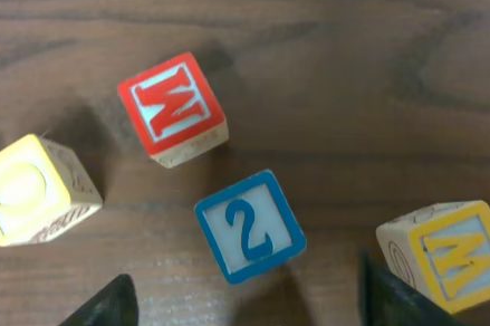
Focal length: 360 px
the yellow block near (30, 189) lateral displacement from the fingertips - 2.8 in to the left
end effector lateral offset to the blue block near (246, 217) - 0.1 in to the right
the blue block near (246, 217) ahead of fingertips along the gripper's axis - 1.2 in
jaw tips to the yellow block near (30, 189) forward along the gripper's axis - 1.4 in
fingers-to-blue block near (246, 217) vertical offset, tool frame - 0.3 in up
